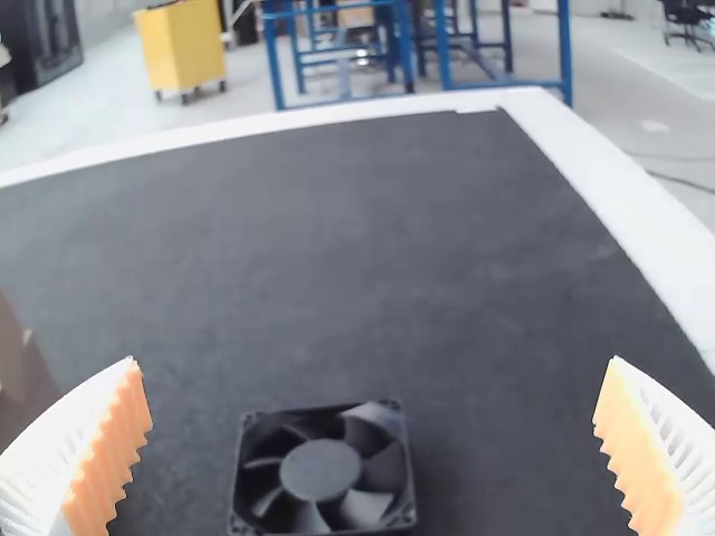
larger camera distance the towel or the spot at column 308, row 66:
Not in frame.
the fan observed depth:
30.6 cm.
